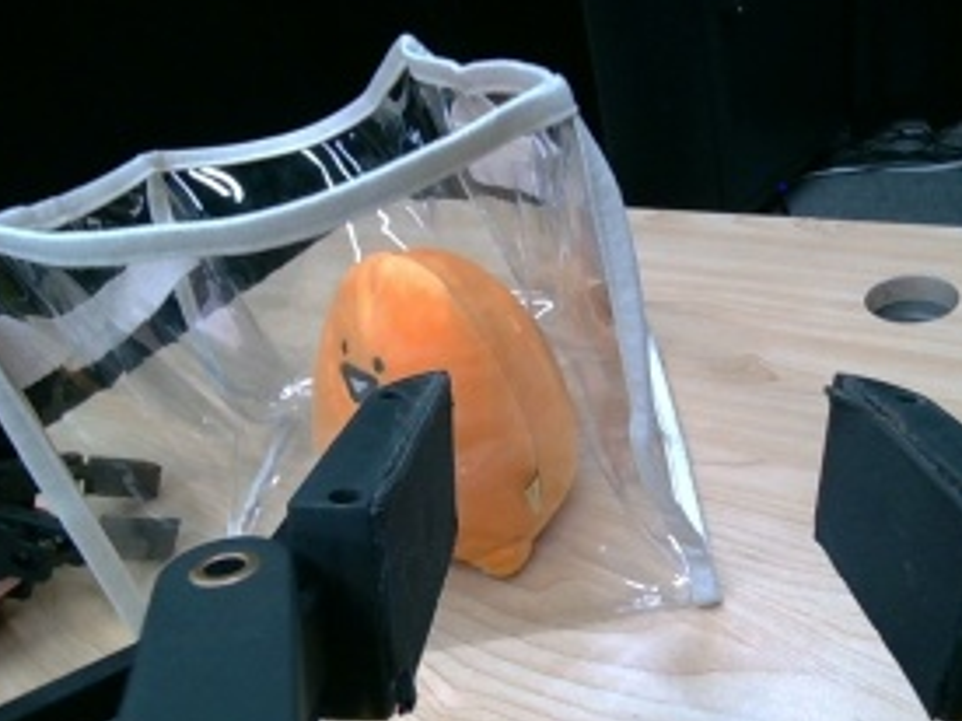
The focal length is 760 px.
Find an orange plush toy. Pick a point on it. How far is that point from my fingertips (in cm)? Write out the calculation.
Where the fingertips would meet: at (635, 450), depth: about 11.2 cm
Orange plush toy: at (425, 313), depth: about 29.0 cm
Ahead = object depth - fingertip depth = 29.0 - 11.2 = 17.8 cm
Right of the fingertips: about -6.6 cm
Down from the fingertips: about -4.2 cm
Straight-line distance = sqrt(ahead^2 + right^2 + down^2) = sqrt(17.8^2 + (-6.6)^2 + (-4.2)^2) = 19.4 cm
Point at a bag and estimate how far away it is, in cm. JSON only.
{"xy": [138, 292], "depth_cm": 38.0}
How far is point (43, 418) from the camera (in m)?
0.292
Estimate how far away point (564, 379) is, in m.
0.366
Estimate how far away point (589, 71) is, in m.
1.542
